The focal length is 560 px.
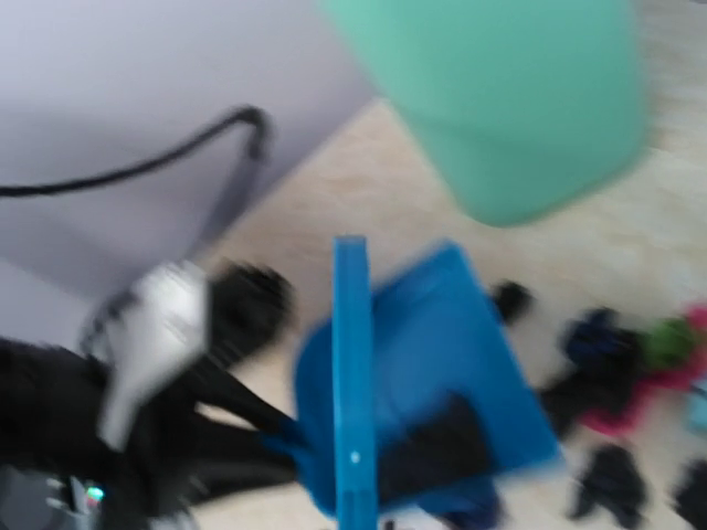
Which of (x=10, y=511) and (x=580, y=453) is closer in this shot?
(x=580, y=453)

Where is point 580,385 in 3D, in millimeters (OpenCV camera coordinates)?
(145, 75, 333)

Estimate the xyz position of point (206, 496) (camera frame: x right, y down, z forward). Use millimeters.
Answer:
(-70, 113, 260)

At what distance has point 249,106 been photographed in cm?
64.8

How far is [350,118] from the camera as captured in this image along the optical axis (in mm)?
723

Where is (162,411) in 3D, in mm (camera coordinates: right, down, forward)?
(-79, 62, 230)

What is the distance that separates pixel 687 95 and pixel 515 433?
0.387m

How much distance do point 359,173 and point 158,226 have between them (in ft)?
0.865

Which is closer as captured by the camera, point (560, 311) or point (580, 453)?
point (580, 453)

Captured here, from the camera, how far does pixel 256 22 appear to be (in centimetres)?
60.5

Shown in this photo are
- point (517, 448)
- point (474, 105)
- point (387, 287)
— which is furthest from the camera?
point (474, 105)

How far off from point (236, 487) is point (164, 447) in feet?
0.199

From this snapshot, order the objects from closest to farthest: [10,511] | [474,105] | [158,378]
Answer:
[158,378] < [474,105] < [10,511]

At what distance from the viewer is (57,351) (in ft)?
0.795

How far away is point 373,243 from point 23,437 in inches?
14.70

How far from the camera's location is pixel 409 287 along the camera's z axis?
0.305m

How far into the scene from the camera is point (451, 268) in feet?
0.974

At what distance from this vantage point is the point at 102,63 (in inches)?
21.62

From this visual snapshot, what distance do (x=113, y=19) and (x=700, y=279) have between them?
1.913 ft

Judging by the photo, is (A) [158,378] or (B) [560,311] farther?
(B) [560,311]

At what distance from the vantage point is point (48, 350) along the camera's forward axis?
0.788 feet

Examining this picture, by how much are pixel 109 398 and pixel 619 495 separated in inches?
10.89

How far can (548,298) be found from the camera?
405mm
